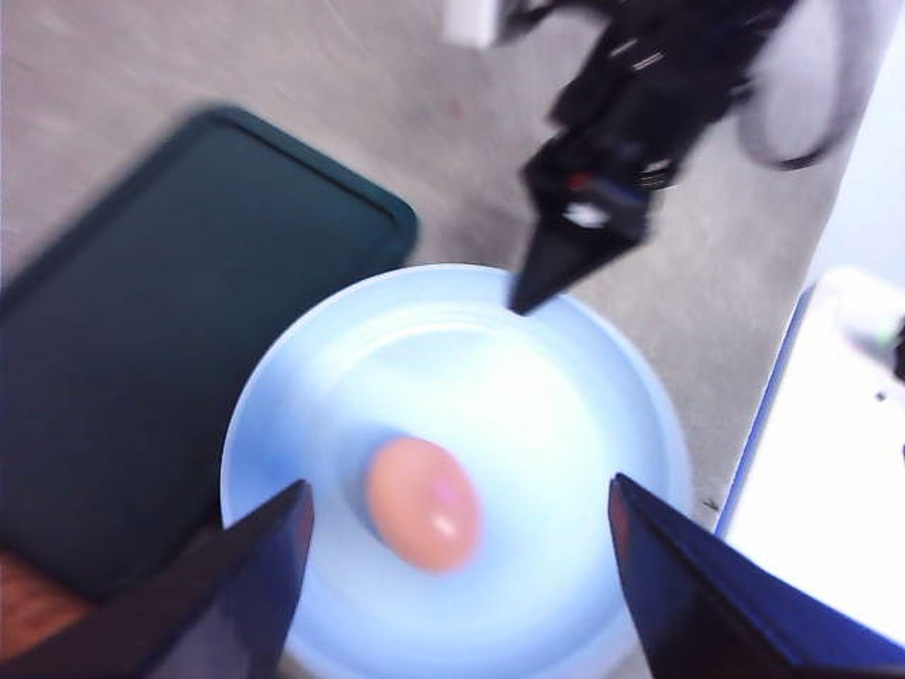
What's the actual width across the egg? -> Somewhere near 4.4 centimetres.
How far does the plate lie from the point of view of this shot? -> Roughly 32.7 centimetres.
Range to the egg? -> It's about 27.0 centimetres away.
